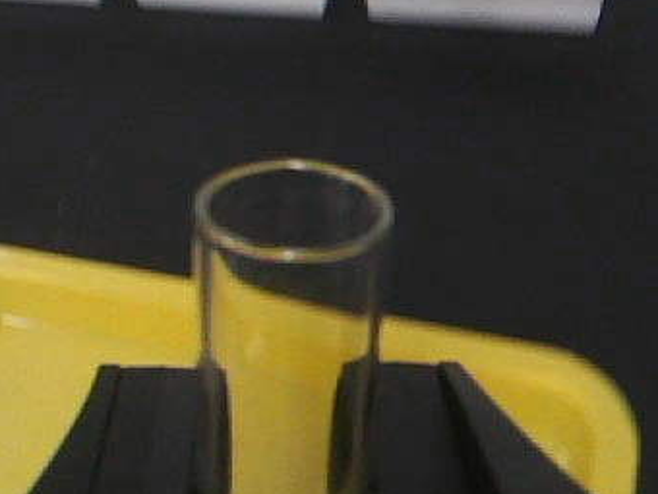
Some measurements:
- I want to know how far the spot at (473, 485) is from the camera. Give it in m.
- 0.096 m
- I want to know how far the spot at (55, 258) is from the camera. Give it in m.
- 0.457 m
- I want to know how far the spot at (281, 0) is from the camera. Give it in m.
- 0.581 m
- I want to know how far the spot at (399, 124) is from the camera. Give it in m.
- 0.516 m
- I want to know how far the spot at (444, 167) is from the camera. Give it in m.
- 0.492 m
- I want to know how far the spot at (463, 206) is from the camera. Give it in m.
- 0.475 m
